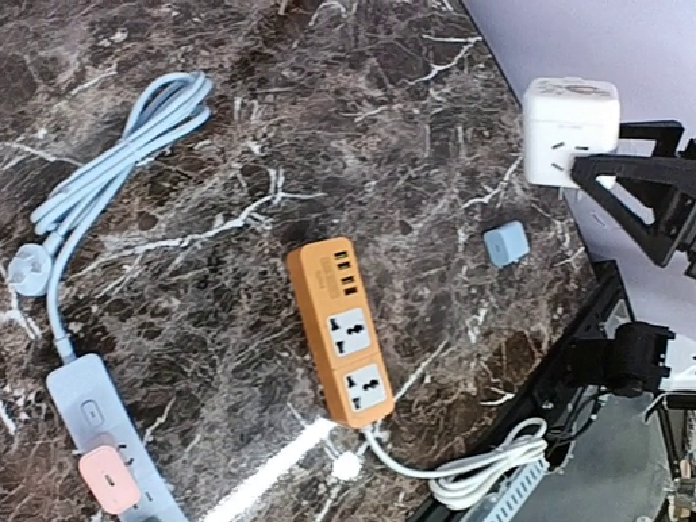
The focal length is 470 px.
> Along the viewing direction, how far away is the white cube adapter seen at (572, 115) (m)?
I'd say 0.23 m.
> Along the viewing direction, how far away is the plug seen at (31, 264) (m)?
I'd say 0.25 m.
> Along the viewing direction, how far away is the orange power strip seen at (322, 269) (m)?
I'd say 0.37 m.
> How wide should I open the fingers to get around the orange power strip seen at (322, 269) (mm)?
55 mm
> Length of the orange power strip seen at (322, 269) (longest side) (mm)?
Around 158 mm, longest side.
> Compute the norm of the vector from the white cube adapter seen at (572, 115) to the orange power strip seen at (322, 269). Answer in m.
Looks like 0.22 m.
